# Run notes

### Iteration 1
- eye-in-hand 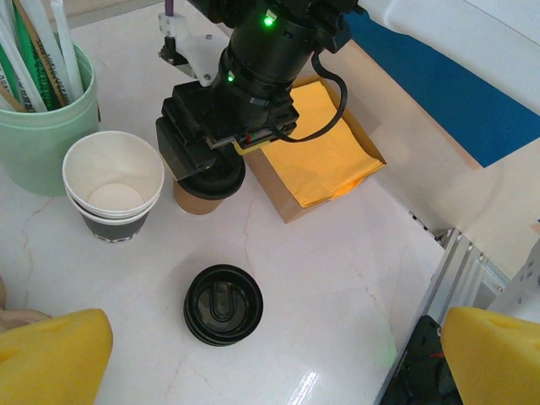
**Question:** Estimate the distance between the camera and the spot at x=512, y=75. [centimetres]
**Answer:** 16.0cm

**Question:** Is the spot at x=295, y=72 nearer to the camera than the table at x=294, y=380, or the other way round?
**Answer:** the spot at x=295, y=72

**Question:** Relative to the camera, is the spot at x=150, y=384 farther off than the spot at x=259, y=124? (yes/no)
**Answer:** yes


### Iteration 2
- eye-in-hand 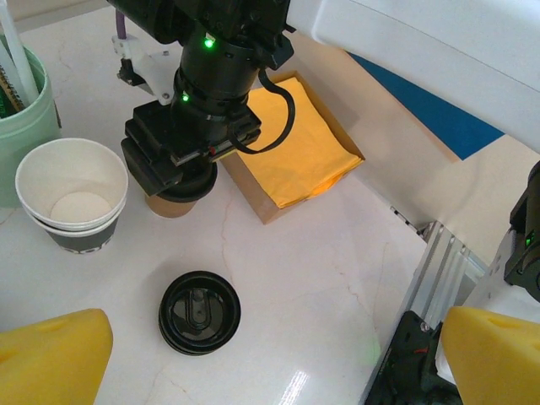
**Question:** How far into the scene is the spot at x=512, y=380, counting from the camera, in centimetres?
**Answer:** 6.9cm

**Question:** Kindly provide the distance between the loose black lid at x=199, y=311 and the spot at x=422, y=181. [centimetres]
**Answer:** 47.0cm

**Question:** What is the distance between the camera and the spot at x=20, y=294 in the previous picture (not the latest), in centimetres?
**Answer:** 34.7cm

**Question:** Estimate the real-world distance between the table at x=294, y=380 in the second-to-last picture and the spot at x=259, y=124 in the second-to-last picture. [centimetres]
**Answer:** 32.3cm


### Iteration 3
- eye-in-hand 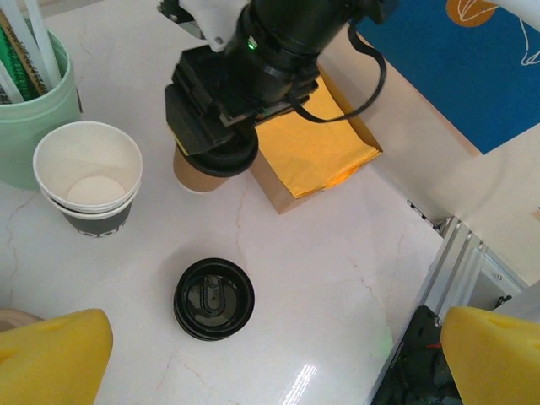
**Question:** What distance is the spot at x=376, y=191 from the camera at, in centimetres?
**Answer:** 59.2cm

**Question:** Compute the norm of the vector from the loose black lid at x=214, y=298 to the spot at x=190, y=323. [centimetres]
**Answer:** 4.0cm

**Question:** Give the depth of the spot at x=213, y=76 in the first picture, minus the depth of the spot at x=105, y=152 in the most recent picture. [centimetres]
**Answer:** -5.1cm

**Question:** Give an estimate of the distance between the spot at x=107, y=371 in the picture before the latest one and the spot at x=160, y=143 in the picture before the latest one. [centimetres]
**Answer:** 25.2cm

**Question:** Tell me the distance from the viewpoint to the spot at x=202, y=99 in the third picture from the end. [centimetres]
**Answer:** 27.9cm

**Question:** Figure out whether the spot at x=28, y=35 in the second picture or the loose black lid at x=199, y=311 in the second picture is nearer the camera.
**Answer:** the loose black lid at x=199, y=311 in the second picture

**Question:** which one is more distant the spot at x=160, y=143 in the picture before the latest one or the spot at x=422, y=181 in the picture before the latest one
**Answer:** the spot at x=422, y=181 in the picture before the latest one

